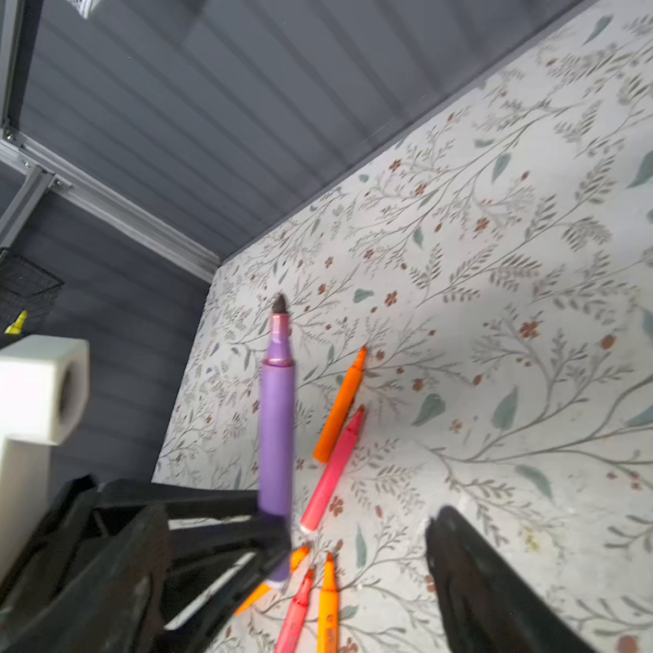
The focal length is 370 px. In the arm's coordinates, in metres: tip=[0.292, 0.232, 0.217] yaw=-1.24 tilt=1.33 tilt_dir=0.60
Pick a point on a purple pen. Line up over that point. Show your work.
Purple pen: pixel (277, 368)
Going straight down, the gripper lands at: (572, 599)
Gap right in the image: about -0.015 m
Gap up in the image: about 0.057 m
Image right, in the arm's axes = (cos(yaw), sin(yaw)) = (cos(-1.24), sin(-1.24)) = (0.325, -0.946)
Image up, in the arm's axes = (-sin(yaw), cos(yaw)) = (0.946, 0.325)
Move = gap right * image right + gap up * image up = -0.015 * (0.325, -0.946) + 0.057 * (0.946, 0.325) = (0.049, 0.033) m
New position = tip + move = (0.292, 0.232) + (0.049, 0.033) = (0.341, 0.265) m
Length of the move = sqrt(0.049^2 + 0.033^2) = 0.059 m
Lined up before the move (within 0.02 m)? 0.059 >= 0.02, so no
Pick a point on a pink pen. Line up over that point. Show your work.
Pink pen: pixel (345, 443)
Going straight down, the gripper lands at: (572, 599)
Gap right in the image: about -0.135 m
Gap up in the image: about 0.125 m
Image right, in the arm's axes = (cos(yaw), sin(yaw)) = (cos(-1.24), sin(-1.24)) = (0.325, -0.946)
Image up, in the arm's axes = (-sin(yaw), cos(yaw)) = (0.946, 0.325)
Move = gap right * image right + gap up * image up = -0.135 * (0.325, -0.946) + 0.125 * (0.946, 0.325) = (0.074, 0.168) m
New position = tip + move = (0.292, 0.232) + (0.074, 0.168) = (0.366, 0.400) m
Length of the move = sqrt(0.074^2 + 0.168^2) = 0.184 m
Lined up before the move (within 0.02 m)? 0.184 >= 0.02, so no
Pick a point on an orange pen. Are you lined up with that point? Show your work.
Orange pen: pixel (353, 377)
Going straight down, the gripper lands at: (572, 599)
Gap right in the image: about -0.115 m
Gap up in the image: about 0.183 m
Image right, in the arm's axes = (cos(yaw), sin(yaw)) = (cos(-1.24), sin(-1.24)) = (0.325, -0.946)
Image up, in the arm's axes = (-sin(yaw), cos(yaw)) = (0.946, 0.325)
Move = gap right * image right + gap up * image up = -0.115 * (0.325, -0.946) + 0.183 * (0.946, 0.325) = (0.136, 0.168) m
New position = tip + move = (0.292, 0.232) + (0.136, 0.168) = (0.428, 0.400) m
Length of the move = sqrt(0.136^2 + 0.168^2) = 0.216 m
Lined up (within 0.02 m)? 0.216 >= 0.02, so no
